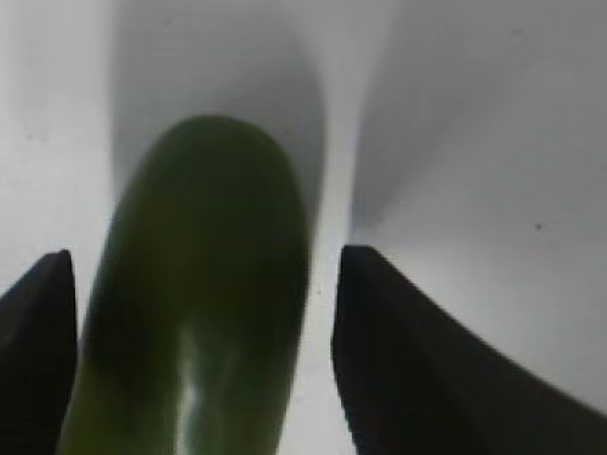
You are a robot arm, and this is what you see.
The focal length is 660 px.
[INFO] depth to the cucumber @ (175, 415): 4.5 inches
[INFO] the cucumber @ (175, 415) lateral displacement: Left: 0.2 inches
